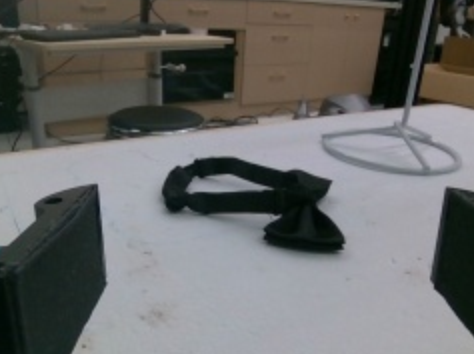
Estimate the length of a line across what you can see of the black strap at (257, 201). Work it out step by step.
True size: about 11.6 cm
Edges: (165, 184), (324, 214)
Size in pixels = sqrt((324 - 165)^2 + (214 - 184)^2) = 162 px
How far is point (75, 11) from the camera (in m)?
2.302
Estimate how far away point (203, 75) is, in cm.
284.7
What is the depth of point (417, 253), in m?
0.266
